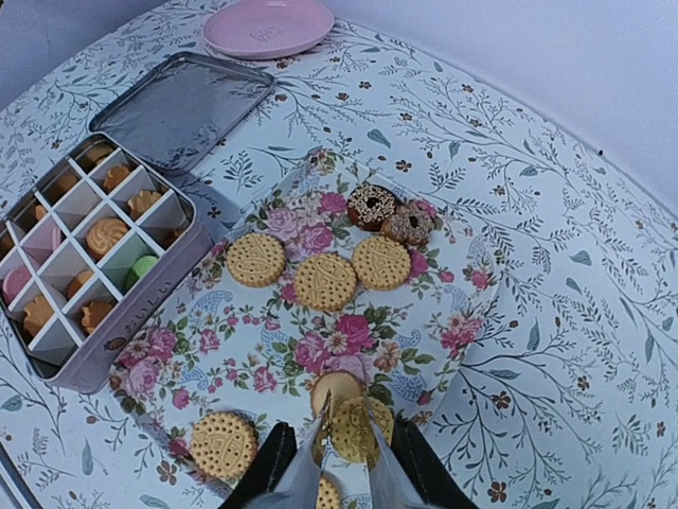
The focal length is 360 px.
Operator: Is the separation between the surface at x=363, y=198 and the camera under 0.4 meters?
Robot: Yes.
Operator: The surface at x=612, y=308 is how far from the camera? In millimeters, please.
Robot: Approx. 299 millimeters.
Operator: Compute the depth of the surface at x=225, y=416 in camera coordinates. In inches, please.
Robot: Approx. 8.9 inches.
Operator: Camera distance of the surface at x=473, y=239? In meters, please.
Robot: Approx. 0.311 meters.
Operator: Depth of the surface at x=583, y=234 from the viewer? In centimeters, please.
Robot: Approx. 33.9 centimeters.
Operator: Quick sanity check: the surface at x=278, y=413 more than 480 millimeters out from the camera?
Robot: No.
